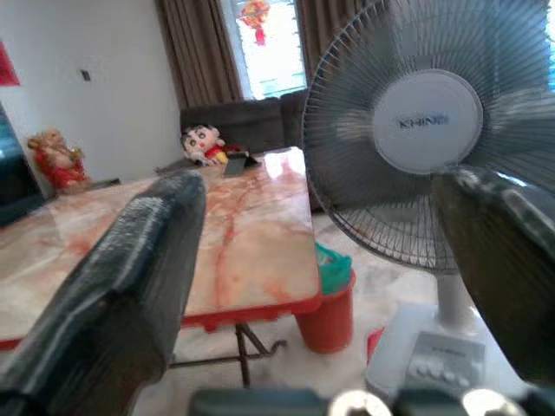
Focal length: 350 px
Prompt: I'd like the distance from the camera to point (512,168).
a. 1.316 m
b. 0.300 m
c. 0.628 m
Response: b. 0.300 m

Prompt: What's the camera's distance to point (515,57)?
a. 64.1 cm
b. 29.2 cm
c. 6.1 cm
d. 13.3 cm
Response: b. 29.2 cm

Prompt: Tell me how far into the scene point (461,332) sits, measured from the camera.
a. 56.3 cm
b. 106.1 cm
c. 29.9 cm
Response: a. 56.3 cm

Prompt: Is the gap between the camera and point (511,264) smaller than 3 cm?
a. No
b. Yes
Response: a. No

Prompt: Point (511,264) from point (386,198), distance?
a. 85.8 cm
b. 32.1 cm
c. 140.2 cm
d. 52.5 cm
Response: b. 32.1 cm

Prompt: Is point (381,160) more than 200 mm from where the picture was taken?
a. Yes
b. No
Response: a. Yes

